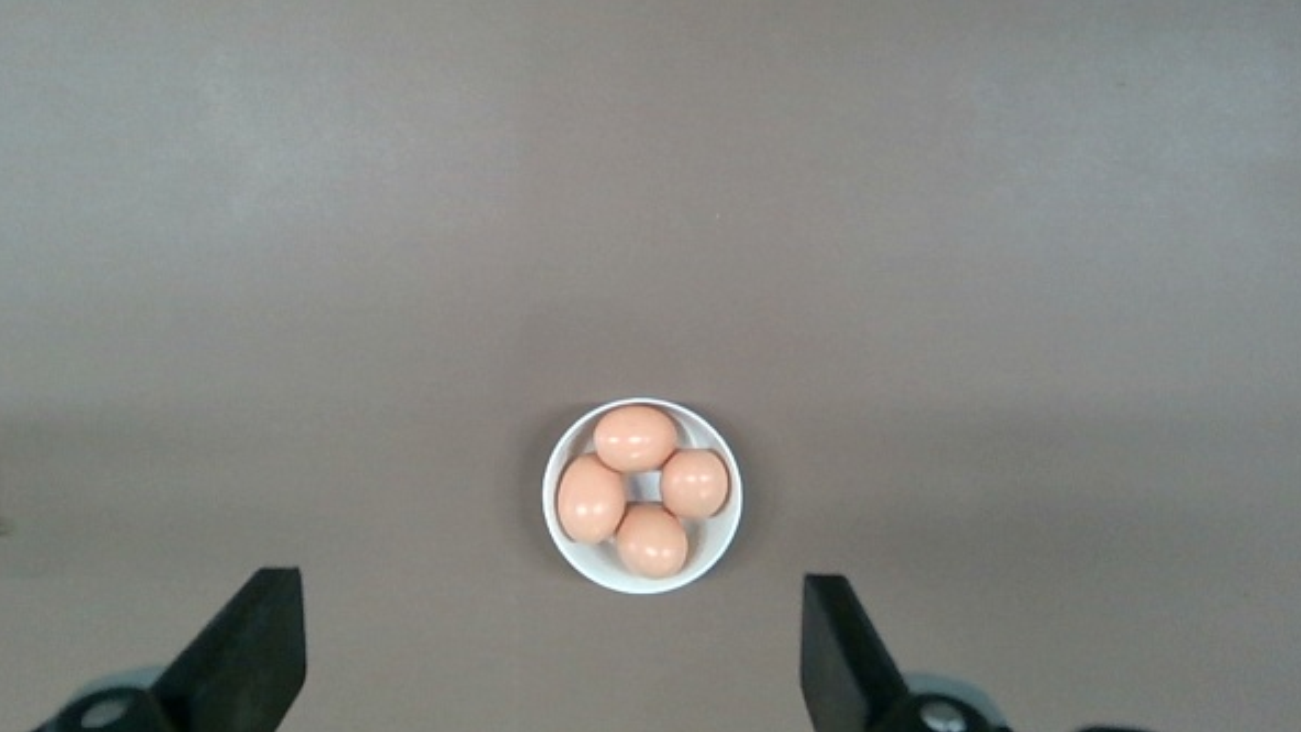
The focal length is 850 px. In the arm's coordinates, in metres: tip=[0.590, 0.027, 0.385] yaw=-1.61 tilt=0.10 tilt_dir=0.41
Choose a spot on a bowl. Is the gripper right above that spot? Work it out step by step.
Bowl: at (713, 548)
Going straight down, the gripper lands at: (620, 360)
Offset right in the image ≈ 0.056 m
Offset up in the image ≈ -0.109 m
Image right, in the arm's axes = (cos(yaw), sin(yaw)) = (cos(-1.61), sin(-1.61)) = (-0.039, -0.999)
Image up, in the arm's axes = (-sin(yaw), cos(yaw)) = (0.999, -0.039)
Move = offset right · image right + offset up · image up = 0.056 · (-0.039, -0.999) + (-0.109) · (0.999, -0.039) = (-0.111, -0.052) m
Target = tip + move = (0.590, 0.027) + (-0.111, -0.052) = (0.479, -0.025) m
Distance to move = √((-0.111)² + (-0.052)²) = 0.123 m
Lined up (within 0.02 m)? 0.123 ≥ 0.02, so no
